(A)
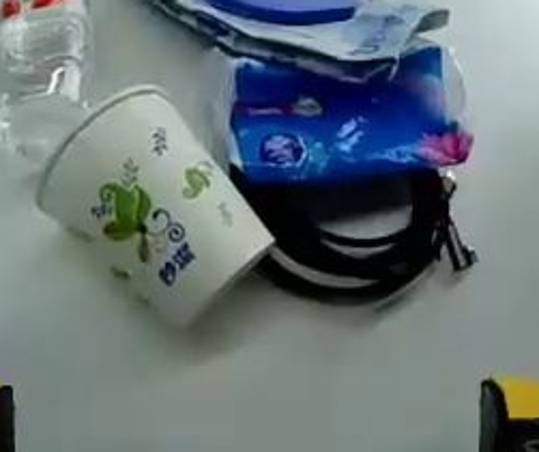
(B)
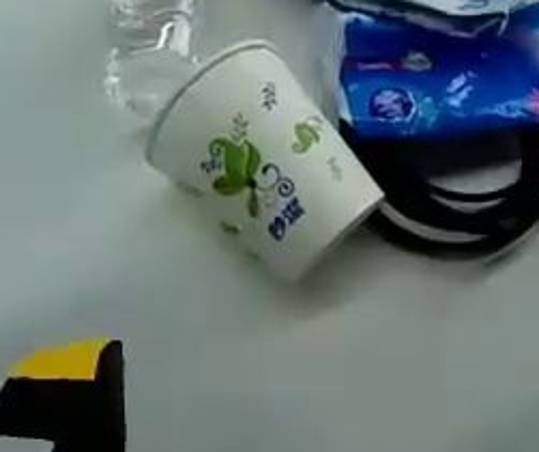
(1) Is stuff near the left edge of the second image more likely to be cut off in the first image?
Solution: Yes
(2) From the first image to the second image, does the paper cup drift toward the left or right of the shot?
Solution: Right
